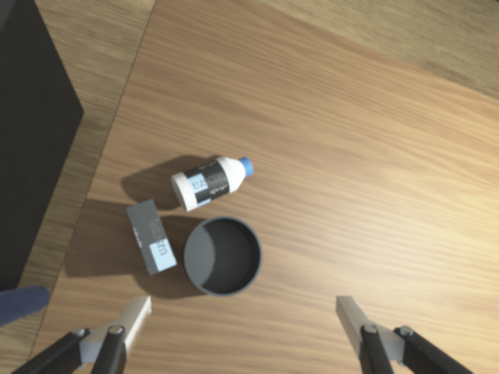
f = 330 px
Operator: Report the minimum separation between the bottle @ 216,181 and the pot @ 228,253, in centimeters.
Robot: 2.4
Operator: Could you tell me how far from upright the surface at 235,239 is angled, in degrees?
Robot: 90
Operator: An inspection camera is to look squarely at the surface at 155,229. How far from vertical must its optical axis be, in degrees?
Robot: 0
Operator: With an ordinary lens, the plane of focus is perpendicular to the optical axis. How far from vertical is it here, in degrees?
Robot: 69
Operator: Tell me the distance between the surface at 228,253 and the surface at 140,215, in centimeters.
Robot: 15.2
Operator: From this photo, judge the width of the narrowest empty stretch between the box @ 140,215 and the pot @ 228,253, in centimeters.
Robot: 1.1
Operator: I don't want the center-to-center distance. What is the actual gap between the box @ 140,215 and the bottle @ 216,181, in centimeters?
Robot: 4.0
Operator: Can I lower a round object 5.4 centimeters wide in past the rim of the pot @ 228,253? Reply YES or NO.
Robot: YES
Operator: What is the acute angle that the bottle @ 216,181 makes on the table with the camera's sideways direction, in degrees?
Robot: 27
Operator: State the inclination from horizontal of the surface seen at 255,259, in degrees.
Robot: 88
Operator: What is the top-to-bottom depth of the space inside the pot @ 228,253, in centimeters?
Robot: 4.8
